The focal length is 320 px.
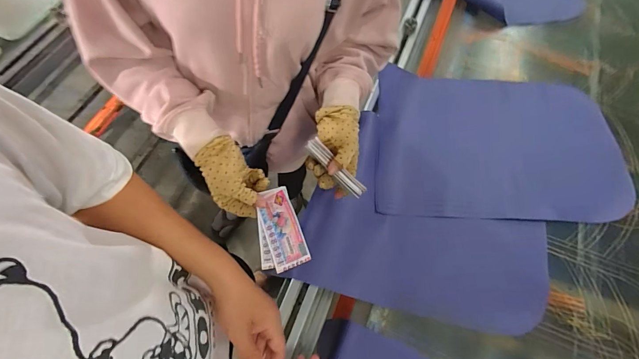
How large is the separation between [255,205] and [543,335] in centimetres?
58.3

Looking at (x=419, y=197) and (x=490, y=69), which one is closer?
(x=419, y=197)

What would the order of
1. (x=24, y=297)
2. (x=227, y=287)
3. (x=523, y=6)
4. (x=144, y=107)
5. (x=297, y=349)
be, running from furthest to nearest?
(x=523, y=6), (x=297, y=349), (x=144, y=107), (x=227, y=287), (x=24, y=297)

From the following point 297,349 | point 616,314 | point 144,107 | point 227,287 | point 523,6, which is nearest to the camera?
point 227,287

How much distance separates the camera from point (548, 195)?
0.726m

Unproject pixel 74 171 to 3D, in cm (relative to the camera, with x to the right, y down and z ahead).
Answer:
(-24.3, -0.8, 31.9)

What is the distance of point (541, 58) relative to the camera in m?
0.914

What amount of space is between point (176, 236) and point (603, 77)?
1.162 m

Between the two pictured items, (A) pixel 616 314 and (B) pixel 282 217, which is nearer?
(B) pixel 282 217

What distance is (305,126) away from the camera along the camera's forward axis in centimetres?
72.5

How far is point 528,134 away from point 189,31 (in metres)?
0.797

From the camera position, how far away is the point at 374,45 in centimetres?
61.3

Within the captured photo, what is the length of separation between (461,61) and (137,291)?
0.948 metres

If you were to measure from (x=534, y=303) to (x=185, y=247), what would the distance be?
63.4cm

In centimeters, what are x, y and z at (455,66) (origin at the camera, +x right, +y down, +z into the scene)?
(38.3, -31.7, 89.9)

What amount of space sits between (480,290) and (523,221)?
193 mm

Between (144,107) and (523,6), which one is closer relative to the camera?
(144,107)

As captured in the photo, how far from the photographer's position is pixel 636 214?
711 millimetres

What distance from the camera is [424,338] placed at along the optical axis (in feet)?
1.931

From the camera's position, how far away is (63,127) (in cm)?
31.3

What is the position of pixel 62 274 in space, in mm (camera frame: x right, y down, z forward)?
(-177, 66, 221)

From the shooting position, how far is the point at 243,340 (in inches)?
15.84

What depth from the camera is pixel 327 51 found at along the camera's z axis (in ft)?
1.956
